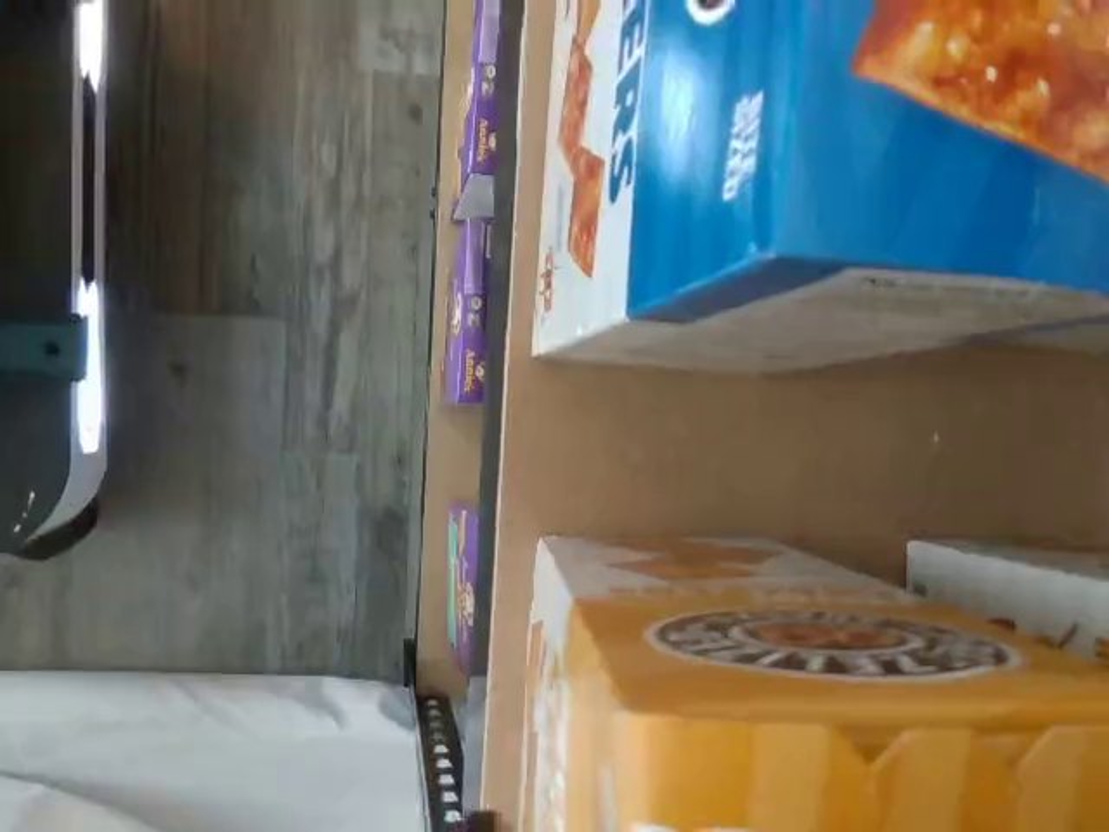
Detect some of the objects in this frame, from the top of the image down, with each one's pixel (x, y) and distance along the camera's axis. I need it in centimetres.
1. purple box: [477, 151]; 78.7 cm
2. blue cracker box: [730, 184]; 14.3 cm
3. purple box: [466, 338]; 78.9 cm
4. purple box: [463, 520]; 87.0 cm
5. white box: [1061, 598]; 27.1 cm
6. white cloth: [84, 753]; 94.8 cm

